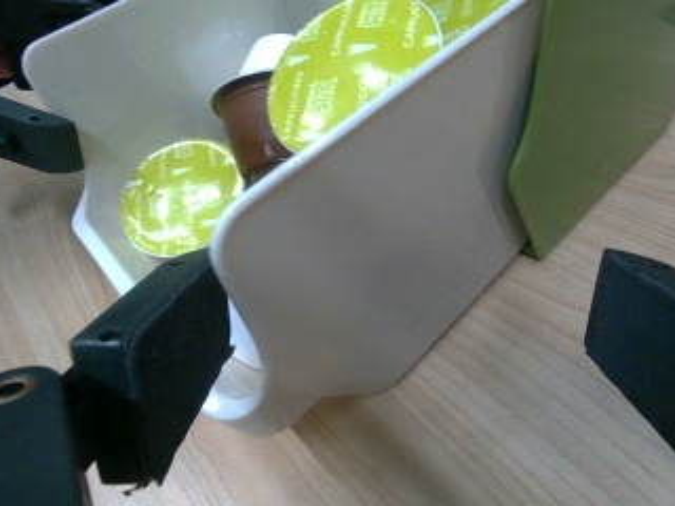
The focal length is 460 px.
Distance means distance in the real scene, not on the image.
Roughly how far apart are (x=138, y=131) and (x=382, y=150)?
0.432 ft

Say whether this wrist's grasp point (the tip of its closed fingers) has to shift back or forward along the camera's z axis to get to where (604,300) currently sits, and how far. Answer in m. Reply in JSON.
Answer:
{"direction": "back", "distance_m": 0.026}

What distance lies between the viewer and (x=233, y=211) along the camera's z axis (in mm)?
74

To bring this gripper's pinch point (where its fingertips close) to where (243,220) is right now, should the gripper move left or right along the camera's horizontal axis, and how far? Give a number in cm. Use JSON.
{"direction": "left", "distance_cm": 3.0}

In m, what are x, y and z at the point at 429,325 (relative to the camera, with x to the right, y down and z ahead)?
(0.033, 0.026, 0.164)

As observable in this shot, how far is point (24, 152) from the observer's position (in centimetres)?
17.2

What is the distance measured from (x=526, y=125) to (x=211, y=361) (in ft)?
0.363

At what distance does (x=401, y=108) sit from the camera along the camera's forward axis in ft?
0.321

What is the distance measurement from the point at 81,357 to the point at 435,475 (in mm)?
123

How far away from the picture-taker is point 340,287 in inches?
4.53

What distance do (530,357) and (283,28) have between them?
0.176m

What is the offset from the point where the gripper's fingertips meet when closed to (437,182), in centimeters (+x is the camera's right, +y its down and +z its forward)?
(1.2, -2.5, 1.0)

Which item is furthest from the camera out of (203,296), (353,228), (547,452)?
(547,452)

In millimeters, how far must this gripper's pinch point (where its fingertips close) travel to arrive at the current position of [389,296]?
23

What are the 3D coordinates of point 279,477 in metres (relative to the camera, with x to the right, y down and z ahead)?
(-0.020, 0.077, 0.159)

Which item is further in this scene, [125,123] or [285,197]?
[125,123]

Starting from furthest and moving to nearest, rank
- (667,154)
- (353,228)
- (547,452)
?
(667,154) → (547,452) → (353,228)

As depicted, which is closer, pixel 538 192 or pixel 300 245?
pixel 300 245

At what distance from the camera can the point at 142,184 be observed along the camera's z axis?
0.191 m

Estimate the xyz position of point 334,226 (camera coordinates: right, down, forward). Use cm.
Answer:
(-0.1, -0.6, 10.2)

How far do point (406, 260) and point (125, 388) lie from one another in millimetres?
85

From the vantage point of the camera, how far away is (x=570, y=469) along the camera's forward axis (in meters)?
0.140

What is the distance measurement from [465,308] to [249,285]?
126 millimetres

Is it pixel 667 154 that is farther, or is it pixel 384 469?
pixel 667 154

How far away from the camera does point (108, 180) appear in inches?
7.55

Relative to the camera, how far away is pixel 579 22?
0.120 m

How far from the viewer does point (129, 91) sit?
0.184m
